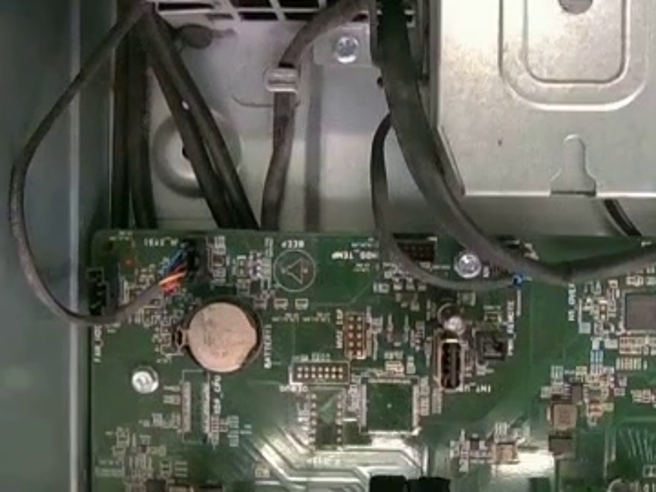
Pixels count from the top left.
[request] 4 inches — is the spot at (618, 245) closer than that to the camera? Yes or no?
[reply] No.
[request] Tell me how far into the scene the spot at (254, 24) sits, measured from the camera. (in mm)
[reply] The camera is 219 millimetres from the spot at (254, 24).
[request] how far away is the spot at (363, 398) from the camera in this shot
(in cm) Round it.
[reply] I'd estimate 21 centimetres.
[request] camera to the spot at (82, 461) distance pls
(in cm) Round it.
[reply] About 22 centimetres from the camera.
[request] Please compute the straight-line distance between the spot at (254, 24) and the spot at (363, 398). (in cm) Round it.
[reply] The distance is about 12 centimetres.
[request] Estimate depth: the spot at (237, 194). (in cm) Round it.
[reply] The spot at (237, 194) sits about 22 centimetres away.
